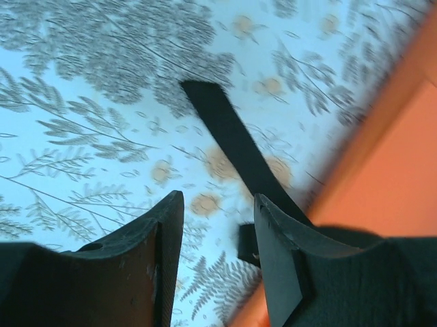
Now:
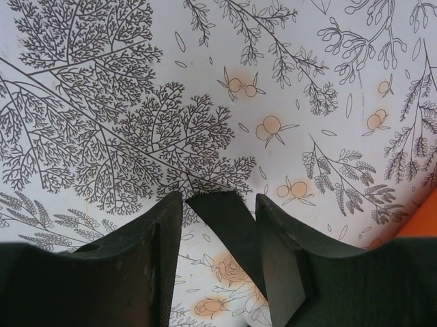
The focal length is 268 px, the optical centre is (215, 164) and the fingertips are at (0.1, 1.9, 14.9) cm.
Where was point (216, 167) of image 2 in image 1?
[203, 62]
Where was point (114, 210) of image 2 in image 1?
[117, 98]
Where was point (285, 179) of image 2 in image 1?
[260, 76]
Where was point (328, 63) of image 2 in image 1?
out of view
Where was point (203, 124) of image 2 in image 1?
[189, 21]
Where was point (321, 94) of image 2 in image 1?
out of view
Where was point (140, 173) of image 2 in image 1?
[140, 64]
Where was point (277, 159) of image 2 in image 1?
[252, 56]
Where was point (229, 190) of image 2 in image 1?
[214, 82]
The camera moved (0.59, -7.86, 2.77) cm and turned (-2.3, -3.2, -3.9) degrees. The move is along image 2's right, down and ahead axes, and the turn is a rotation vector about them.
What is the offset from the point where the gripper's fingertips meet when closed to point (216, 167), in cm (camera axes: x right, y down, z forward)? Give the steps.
Same point in image 1: (203, 62)
Lens distortion: small
Without the rotation = (203, 62) rotated by (2.3, 3.2, 3.9) degrees = (225, 49)
Shift in y = 49 - 167 = -118 px
Pixels from centre = 49 - 164 = -115 px
Depth = (focal length * move down - pixels from centre * move ahead) / shift = (268 * (-7.86) - (-115) * 2.77) / (-118) = (-2106.48 - (-318.55)) / (-118) = -1787.93 / (-118) = 15.2 cm
Right of the camera = (x - centre x) * depth / focal length = (216 - 215) * 15.2 / 268 = 0.1 cm
Down from the camera = (y - centre y) * depth / focal length = (167 - 164) * 15.2 / 268 = 0.2 cm
Offset = (right, down, depth) - fingertips = (0.1, 0.2, 15.2) - (0.1, 1.9, 14.9) = (0.0, -1.7, 0.3) cm
Between the fingers? maybe
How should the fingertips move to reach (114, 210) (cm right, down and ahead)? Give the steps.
Same point in image 1: (117, 98)
Lens distortion: small
Without the rotation = (117, 98) rotated by (2.3, 3.2, 3.9) degrees = (138, 82)
Shift in y = 82 - 210 = -128 px
Pixels from centre = 82 - 164 = -82 px
Depth = (focal length * move down - pixels from centre * move ahead) / shift = (268 * (-7.86) - (-82) * 2.77) / (-128) = (-2106.48 - (-227.14)) / (-128) = -1879.34 / (-128) = 14.7 cm
Right of the camera = (x - centre x) * depth / focal length = (114 - 215) * 14.7 / 268 = -5.5 cm
Down from the camera = (y - centre y) * depth / focal length = (210 - 164) * 14.7 / 268 = 2.5 cm
Offset = (right, down, depth) - fingertips = (-5.5, 2.5, 14.7) - (0.1, 1.9, 14.9) = (-5.6, 0.6, -0.2) cm
Between the fingers? no
